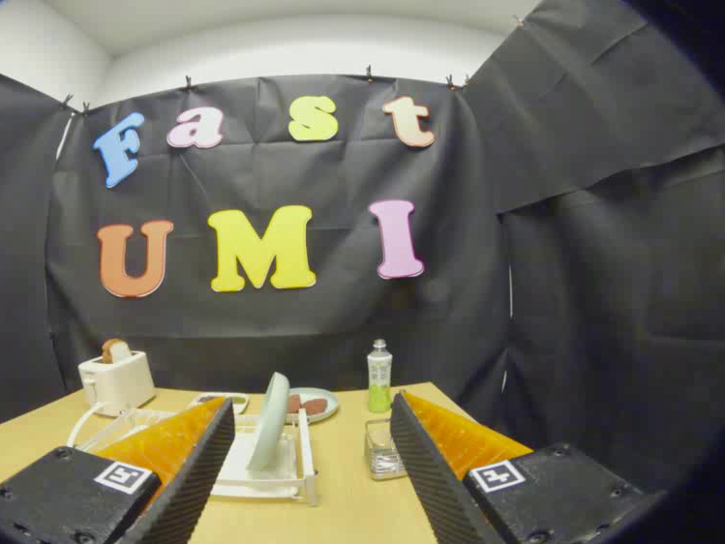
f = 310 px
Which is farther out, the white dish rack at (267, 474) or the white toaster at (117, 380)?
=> the white toaster
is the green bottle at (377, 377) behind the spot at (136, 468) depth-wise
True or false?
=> true
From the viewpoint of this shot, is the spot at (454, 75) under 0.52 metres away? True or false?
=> false
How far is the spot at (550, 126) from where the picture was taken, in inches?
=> roughly 29.5 inches
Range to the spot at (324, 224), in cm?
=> roughly 103.3 centimetres
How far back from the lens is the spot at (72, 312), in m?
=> roughly 0.743 metres
